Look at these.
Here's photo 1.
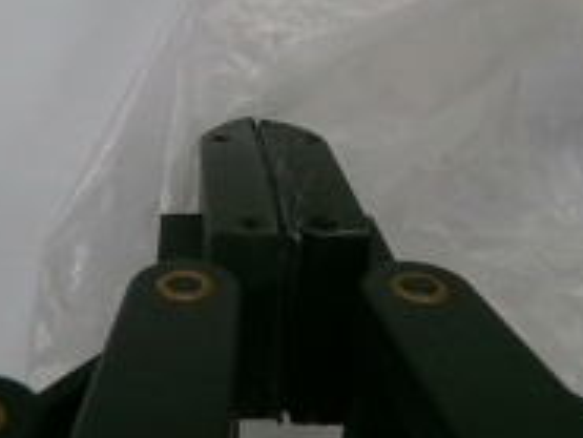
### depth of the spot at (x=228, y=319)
67 mm.

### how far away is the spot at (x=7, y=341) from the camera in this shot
100 mm.

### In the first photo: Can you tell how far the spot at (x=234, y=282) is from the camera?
72 mm.

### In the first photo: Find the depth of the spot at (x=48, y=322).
97 mm.

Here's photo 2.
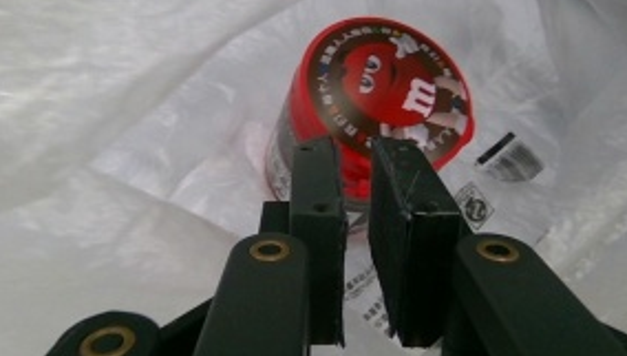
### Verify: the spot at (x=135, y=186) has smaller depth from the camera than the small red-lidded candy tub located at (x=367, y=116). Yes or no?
No.

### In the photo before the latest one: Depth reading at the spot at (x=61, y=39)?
117 mm.

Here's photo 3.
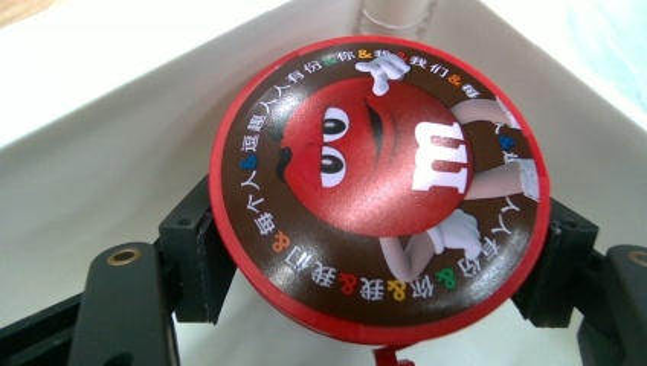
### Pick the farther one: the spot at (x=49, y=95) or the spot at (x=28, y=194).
The spot at (x=49, y=95).

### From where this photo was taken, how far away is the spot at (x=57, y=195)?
71 mm.

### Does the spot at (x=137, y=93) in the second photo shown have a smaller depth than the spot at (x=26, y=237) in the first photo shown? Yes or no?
No.

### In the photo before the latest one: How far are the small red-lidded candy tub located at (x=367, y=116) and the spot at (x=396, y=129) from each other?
10 mm.

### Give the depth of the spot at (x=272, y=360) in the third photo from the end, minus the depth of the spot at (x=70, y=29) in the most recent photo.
-85 mm.

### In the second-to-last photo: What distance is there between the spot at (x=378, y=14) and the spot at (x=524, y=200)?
131 mm.

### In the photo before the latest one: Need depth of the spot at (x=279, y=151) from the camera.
193 mm.

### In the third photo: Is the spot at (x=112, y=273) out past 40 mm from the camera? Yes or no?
Yes.

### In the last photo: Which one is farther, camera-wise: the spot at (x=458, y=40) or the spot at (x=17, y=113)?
The spot at (x=17, y=113).

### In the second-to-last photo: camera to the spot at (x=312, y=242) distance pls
80 mm.

